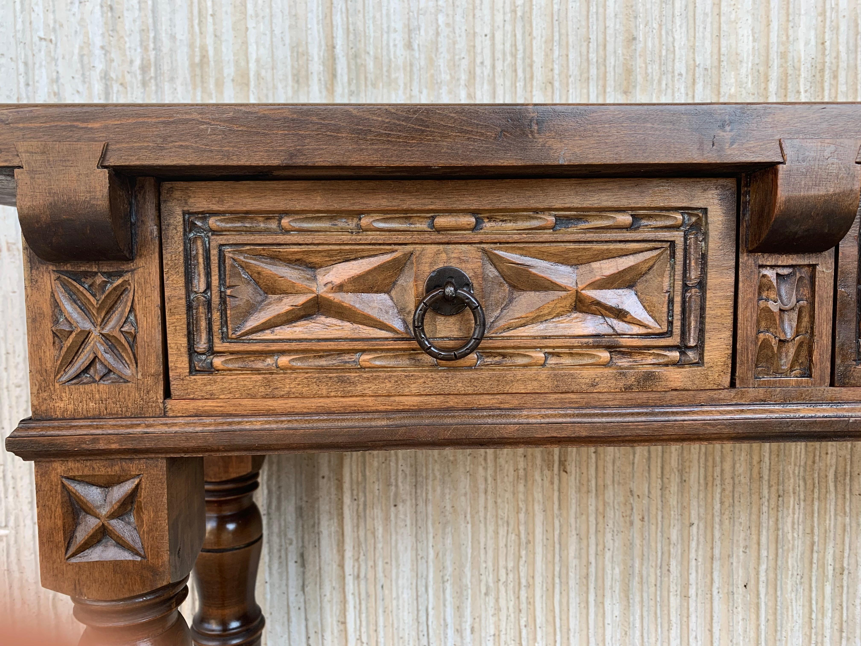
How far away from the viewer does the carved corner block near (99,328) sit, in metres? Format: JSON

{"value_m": 0.464}

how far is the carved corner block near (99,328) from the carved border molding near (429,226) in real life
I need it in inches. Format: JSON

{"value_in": 9.2}

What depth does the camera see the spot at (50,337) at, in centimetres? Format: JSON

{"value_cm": 46.0}

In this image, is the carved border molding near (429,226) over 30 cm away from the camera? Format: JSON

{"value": true}

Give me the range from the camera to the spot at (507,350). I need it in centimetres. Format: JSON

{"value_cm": 48.5}

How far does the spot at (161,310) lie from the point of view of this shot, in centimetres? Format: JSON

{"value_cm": 46.8}

